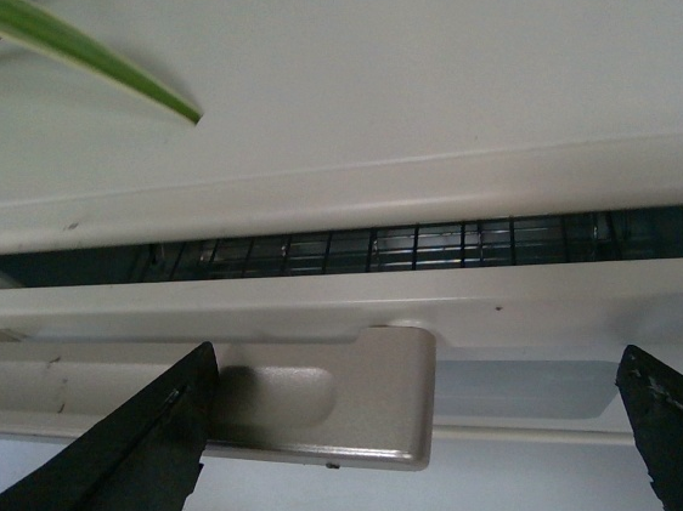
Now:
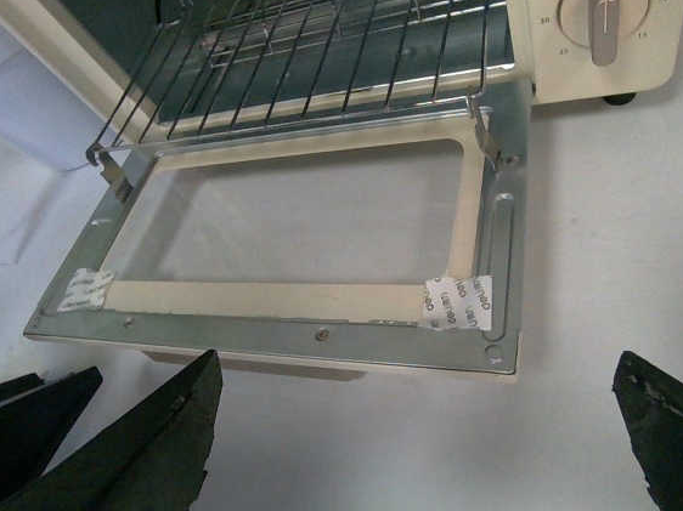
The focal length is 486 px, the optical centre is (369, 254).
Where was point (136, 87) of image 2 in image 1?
hidden
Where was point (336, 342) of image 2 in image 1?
out of view
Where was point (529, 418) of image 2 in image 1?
out of view
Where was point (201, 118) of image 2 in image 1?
hidden
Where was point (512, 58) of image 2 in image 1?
hidden
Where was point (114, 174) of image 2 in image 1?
hidden
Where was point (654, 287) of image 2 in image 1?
out of view
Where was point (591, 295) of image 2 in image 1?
out of view
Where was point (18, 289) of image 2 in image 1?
out of view
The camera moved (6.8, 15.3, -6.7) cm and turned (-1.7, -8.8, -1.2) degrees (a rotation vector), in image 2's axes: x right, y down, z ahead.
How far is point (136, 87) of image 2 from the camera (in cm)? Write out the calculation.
In image 1: hidden, so can't triangulate
Depth by eye ≈ 33.7 cm
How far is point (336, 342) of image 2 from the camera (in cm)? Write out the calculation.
In image 1: out of view, so can't triangulate
Depth by eye ≈ 20.8 cm
